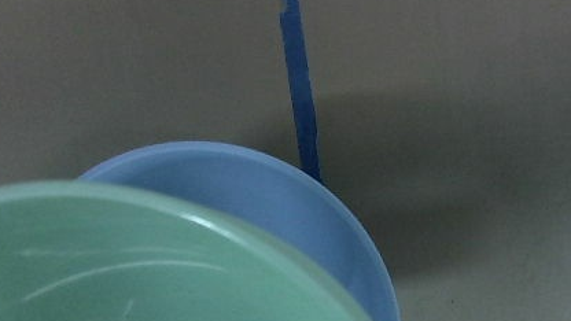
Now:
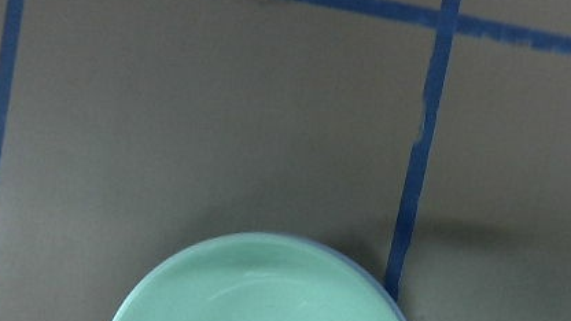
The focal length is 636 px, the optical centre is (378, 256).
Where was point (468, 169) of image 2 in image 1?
[351, 21]
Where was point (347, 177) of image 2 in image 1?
[222, 80]
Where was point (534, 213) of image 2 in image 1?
[441, 44]
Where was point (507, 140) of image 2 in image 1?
out of view
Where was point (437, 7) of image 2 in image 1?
out of view
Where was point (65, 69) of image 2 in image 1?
out of view
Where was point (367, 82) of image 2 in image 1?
out of view
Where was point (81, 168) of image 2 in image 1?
out of view
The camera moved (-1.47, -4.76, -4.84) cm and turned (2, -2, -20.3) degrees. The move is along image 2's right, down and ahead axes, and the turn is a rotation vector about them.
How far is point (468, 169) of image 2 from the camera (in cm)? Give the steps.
In image 1: (351, 21)
Lens distortion: small
With the camera's turn undone = (351, 21) rotated by (-2, 2, 20.3) degrees = (451, 54)
Disparity in y = 54 - 169 = -115 px
Pixels from centre = 54 - 256 = -202 px
Depth = (focal length × move down - pixels from centre × move ahead) / disparity = (636 × (-4.76) - (-202) × (-4.84)) / (-115) = (-3027.36 - 977.68) / (-115) = -4005.04 / (-115) = 34.8 cm
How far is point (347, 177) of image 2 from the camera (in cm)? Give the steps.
In image 1: (222, 80)
Lens distortion: small
With the camera's turn undone = (222, 80) rotated by (-2, 2, 20.3) degrees = (312, 66)
Disparity in y = 66 - 177 = -111 px
Pixels from centre = 66 - 256 = -190 px
Depth = (focal length × move down - pixels from centre × move ahead) / disparity = (636 × (-4.76) - (-190) × (-4.84)) / (-111) = (-3027.36 - 919.6) / (-111) = -3946.96 / (-111) = 35.6 cm
